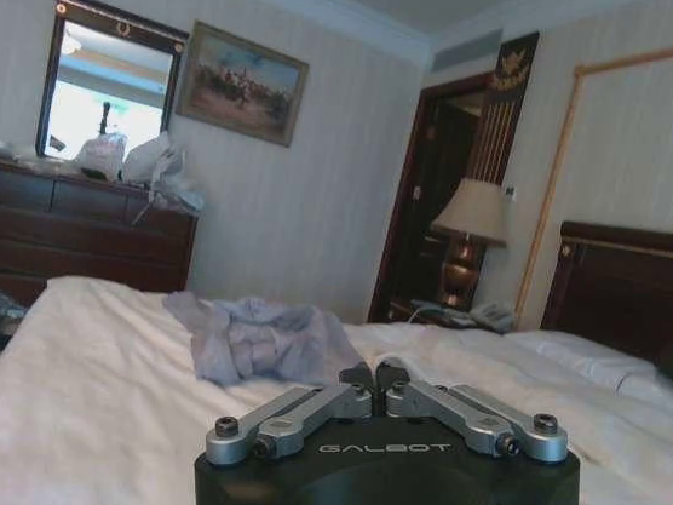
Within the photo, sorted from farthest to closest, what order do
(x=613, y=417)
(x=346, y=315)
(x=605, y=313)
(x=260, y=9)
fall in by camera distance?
(x=346, y=315)
(x=260, y=9)
(x=605, y=313)
(x=613, y=417)

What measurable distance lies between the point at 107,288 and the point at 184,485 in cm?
91.6

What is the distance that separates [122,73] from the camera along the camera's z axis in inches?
117.69

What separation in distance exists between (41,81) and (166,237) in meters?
1.186

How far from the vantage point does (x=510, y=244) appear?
2692mm

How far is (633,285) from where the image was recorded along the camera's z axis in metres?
1.956

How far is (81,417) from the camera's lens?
657 millimetres

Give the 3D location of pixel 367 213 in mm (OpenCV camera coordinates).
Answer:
(250, -310, 3860)

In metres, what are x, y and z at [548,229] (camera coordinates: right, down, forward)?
(1.108, -0.119, 2.467)

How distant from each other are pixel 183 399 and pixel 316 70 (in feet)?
10.314

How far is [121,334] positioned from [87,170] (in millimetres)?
2030

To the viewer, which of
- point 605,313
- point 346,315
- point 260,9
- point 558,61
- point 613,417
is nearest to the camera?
point 613,417

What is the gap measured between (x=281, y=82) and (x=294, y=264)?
1322mm

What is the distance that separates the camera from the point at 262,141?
3.434m

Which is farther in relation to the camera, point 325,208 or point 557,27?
point 325,208

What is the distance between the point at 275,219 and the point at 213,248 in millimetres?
497

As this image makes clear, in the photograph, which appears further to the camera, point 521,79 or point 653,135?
point 521,79

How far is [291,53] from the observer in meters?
3.422

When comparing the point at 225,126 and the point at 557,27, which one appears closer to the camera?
the point at 557,27

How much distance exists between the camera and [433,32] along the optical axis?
3686 mm

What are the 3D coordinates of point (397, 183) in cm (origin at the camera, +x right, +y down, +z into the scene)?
(50.2, -56.3, 392.5)

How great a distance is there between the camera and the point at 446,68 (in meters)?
3.584

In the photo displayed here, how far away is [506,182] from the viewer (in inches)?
110.38
